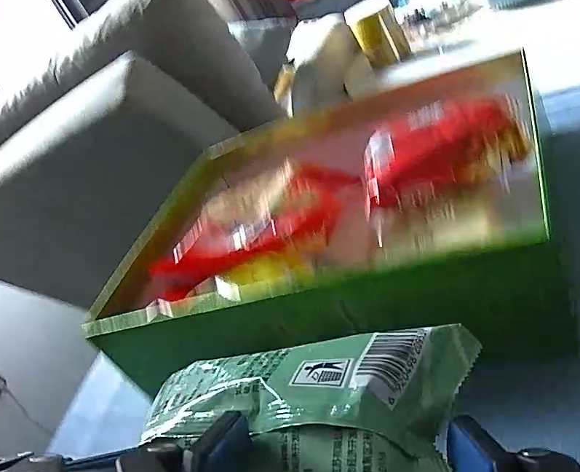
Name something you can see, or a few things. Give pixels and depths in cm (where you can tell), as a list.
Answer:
- green box (341,321)
- grey sofa (65,160): 59.5 cm

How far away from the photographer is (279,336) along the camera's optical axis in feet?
0.84

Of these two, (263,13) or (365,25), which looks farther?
(263,13)

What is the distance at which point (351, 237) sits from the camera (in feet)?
1.01

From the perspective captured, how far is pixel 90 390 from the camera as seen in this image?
393 millimetres

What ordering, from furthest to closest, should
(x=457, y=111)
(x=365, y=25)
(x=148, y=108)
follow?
(x=365, y=25) > (x=148, y=108) > (x=457, y=111)

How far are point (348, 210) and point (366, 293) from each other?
0.364 ft

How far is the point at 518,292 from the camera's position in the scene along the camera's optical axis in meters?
0.19

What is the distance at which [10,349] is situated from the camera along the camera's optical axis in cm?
115.7

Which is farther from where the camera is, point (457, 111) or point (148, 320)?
point (457, 111)

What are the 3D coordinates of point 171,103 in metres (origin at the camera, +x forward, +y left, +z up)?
(0.585, 0.133, 0.148)

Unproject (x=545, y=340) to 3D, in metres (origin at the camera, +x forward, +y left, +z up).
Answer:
(0.206, -0.106, -0.042)

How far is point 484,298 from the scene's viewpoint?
202 mm

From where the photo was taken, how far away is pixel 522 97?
33.1cm

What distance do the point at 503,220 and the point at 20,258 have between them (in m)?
0.76

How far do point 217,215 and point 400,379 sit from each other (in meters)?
0.26

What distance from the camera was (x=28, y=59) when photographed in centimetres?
160.4

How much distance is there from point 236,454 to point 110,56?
1.971 ft
